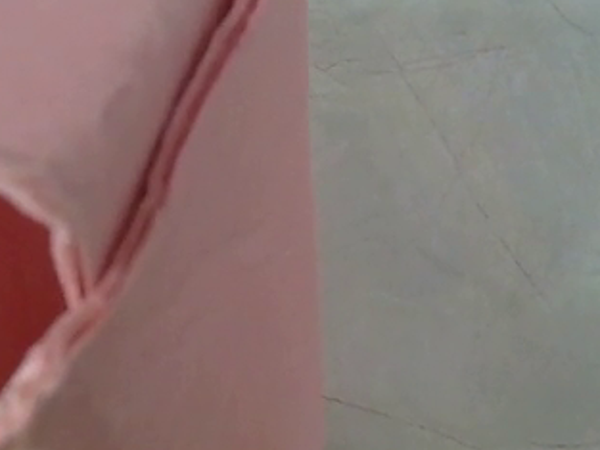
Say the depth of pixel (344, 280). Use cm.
Approximately 16.1 cm.
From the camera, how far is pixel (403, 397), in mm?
I'd estimate 152 mm.
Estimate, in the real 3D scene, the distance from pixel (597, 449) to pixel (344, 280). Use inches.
About 2.3 in apart.
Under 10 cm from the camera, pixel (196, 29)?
Yes.
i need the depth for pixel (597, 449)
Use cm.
Estimated at 14.7 cm.
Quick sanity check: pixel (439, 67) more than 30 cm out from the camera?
No.
